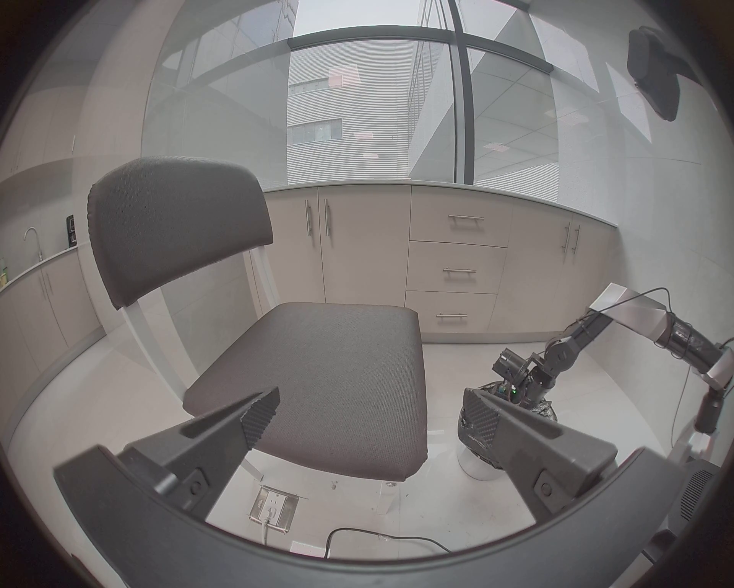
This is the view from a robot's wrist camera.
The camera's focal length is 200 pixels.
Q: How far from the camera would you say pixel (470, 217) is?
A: It's 717 millimeters away.
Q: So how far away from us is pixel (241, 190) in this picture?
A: The depth is 353 millimeters.
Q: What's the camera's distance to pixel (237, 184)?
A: Close to 340 millimeters.
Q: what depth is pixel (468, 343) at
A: The depth is 1036 millimeters.
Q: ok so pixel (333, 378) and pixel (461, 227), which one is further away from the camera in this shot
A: Pixel (461, 227) is further away.
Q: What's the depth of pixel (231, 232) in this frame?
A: It's 336 millimeters away.
